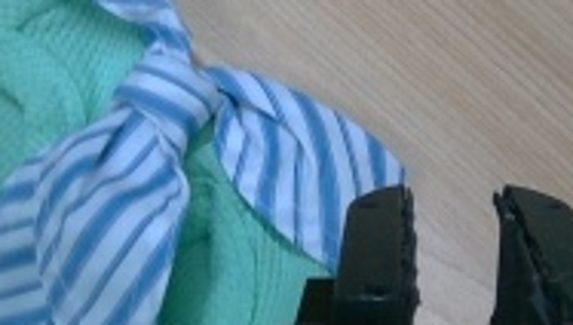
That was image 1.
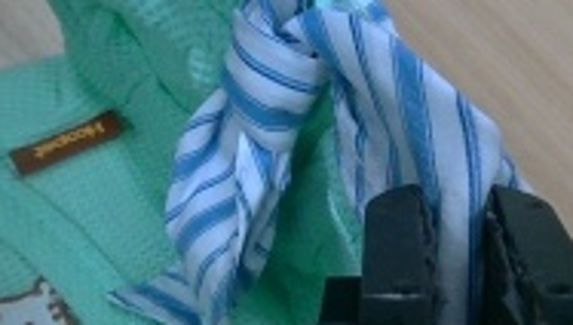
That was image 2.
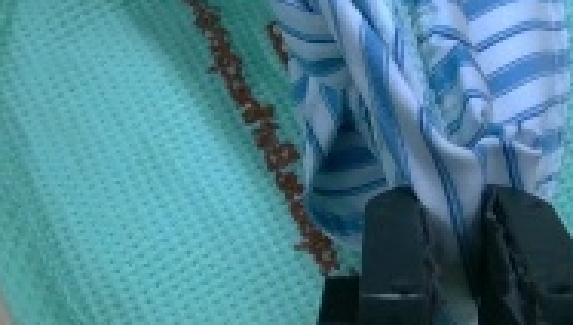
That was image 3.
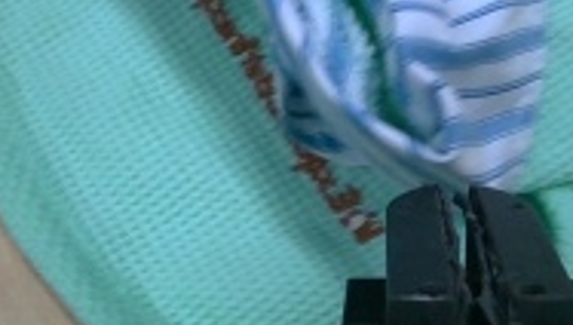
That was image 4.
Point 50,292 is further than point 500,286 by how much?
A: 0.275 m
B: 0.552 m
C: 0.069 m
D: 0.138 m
C
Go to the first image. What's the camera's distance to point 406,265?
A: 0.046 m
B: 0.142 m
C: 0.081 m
C
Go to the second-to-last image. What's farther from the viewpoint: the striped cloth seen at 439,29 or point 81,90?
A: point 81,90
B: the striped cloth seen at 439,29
A
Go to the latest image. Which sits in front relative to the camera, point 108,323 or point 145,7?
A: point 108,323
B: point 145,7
A
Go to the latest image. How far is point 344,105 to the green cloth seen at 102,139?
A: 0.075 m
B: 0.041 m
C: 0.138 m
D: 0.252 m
A
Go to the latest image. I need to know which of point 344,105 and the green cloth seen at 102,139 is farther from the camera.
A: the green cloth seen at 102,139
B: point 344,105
A
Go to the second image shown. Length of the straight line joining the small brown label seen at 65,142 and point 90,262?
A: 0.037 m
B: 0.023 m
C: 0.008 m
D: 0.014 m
A
